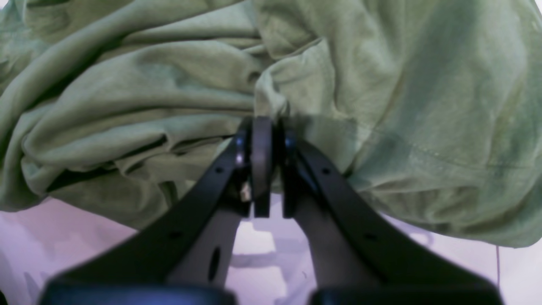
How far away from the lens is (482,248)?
16.3cm

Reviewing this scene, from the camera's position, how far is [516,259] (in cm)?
16.4

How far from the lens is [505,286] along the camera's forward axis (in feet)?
0.55

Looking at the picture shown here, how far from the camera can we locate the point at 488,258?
0.17 meters

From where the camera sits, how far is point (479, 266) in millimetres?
167
